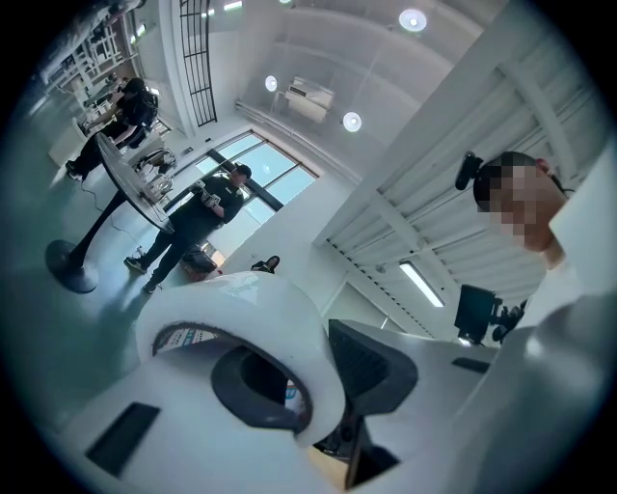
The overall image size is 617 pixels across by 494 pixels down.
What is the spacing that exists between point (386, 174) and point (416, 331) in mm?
4838

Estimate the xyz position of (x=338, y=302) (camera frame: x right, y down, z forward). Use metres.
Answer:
(0.684, 1.308, 3.440)

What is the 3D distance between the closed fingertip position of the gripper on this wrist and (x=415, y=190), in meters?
2.021

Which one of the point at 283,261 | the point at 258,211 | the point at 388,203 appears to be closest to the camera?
the point at 388,203

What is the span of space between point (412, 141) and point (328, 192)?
337.8cm

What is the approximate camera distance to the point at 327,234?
3112mm

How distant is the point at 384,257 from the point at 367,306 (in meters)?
1.646

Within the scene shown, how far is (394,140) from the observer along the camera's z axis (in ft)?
3.398

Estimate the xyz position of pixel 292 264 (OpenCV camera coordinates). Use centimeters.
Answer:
(-43.3, 35.6, 335.5)

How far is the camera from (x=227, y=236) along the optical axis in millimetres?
3499

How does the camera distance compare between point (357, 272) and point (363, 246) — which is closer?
point (363, 246)

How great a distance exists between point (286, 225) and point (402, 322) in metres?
4.343

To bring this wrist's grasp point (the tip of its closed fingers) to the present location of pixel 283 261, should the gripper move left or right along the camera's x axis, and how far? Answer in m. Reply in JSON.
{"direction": "left", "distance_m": 0.639}

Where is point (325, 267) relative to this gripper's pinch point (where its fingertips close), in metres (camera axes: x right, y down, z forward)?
(0.342, 0.394, 3.436)

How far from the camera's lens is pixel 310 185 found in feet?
13.686

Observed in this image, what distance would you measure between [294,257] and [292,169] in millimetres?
3223

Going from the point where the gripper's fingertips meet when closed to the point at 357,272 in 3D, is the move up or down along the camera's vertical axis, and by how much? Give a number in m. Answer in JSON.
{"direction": "down", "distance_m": 0.553}

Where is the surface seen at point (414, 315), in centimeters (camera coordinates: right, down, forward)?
(301.2, 191.8, 353.0)

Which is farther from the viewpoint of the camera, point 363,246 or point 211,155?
point 211,155

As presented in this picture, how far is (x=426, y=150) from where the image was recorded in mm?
1073

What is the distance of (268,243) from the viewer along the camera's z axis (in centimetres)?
335.3

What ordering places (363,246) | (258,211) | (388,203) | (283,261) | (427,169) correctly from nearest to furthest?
(427,169) → (388,203) → (363,246) → (283,261) → (258,211)

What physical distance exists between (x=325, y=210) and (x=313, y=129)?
10.813 ft

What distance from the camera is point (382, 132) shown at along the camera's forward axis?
330.8 centimetres

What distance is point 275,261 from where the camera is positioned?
2881mm

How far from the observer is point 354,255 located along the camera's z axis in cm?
340.6

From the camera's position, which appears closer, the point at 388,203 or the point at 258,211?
the point at 388,203
